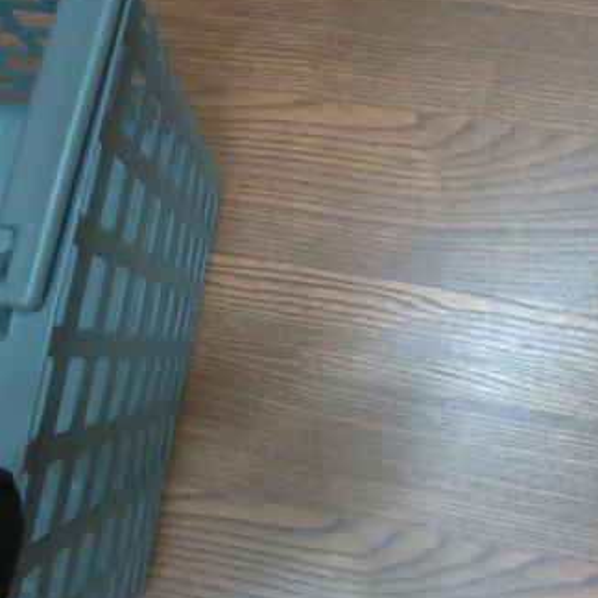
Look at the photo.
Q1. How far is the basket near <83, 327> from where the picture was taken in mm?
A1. 204 mm

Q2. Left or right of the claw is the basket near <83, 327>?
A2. Left

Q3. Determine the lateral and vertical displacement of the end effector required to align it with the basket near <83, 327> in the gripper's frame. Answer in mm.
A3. Left by 82 mm; down by 29 mm

